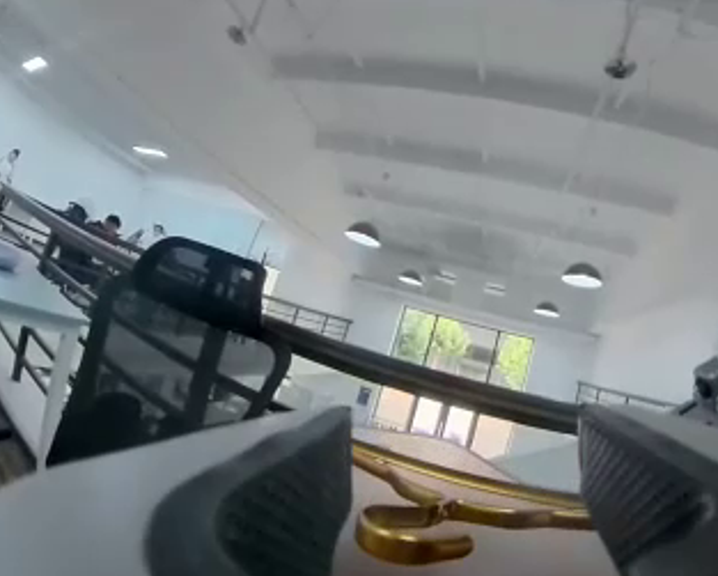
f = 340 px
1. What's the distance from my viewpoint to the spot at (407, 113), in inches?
Approx. 156.2 in.
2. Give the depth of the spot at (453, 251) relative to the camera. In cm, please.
Approx. 637.8 cm.
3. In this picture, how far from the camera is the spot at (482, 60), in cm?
Approx. 258.2 cm.
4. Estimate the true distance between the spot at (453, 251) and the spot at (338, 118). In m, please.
Approx. 3.238 m.
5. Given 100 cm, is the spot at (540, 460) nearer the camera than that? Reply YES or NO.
NO.
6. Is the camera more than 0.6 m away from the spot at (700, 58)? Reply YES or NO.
YES.
